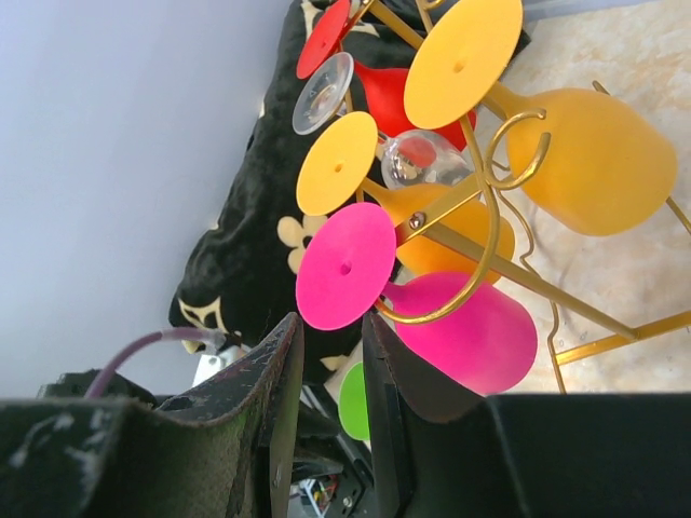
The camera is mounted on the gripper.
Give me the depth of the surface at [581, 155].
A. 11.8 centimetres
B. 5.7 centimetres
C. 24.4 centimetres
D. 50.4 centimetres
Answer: C
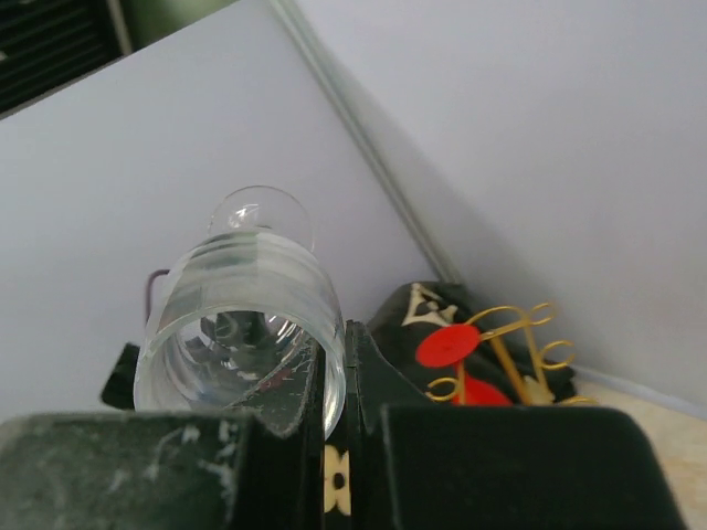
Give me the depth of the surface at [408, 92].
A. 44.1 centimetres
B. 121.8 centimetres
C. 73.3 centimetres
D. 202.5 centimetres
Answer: C
